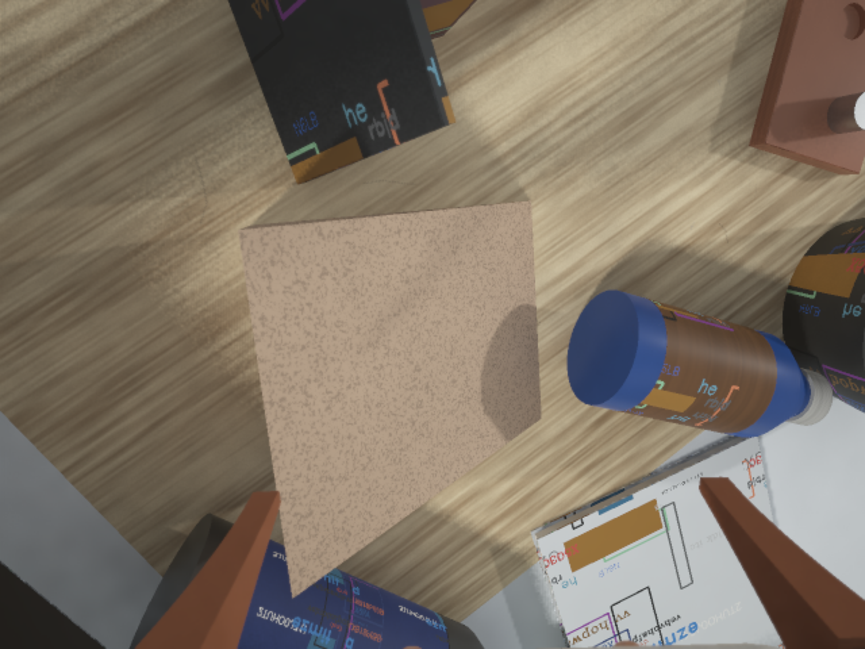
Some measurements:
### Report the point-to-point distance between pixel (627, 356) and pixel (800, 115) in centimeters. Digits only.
17

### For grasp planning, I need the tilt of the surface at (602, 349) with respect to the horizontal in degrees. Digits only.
90

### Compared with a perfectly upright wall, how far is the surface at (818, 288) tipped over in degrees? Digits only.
10

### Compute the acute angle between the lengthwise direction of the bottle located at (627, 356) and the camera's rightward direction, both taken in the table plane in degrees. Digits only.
16

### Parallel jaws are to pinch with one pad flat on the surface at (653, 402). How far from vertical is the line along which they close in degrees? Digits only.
38

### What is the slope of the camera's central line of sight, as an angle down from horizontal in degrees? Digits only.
72

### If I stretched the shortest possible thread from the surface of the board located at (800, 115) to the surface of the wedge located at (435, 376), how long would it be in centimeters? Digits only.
13

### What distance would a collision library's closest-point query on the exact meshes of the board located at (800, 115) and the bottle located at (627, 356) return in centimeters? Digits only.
9

